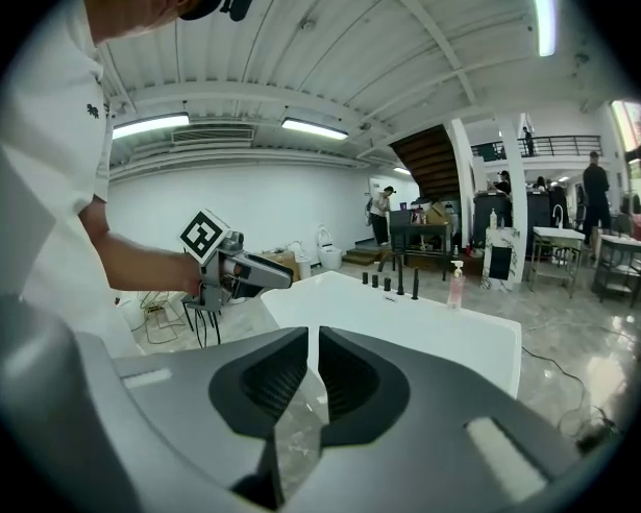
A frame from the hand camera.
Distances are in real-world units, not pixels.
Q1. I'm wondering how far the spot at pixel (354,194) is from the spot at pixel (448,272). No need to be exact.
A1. 3.1 m

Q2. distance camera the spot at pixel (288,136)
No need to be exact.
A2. 2.6 m

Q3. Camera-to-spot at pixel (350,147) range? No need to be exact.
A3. 3.4 m

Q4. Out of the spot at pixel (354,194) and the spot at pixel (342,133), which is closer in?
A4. the spot at pixel (342,133)

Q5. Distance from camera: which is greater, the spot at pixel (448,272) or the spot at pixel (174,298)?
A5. the spot at pixel (448,272)

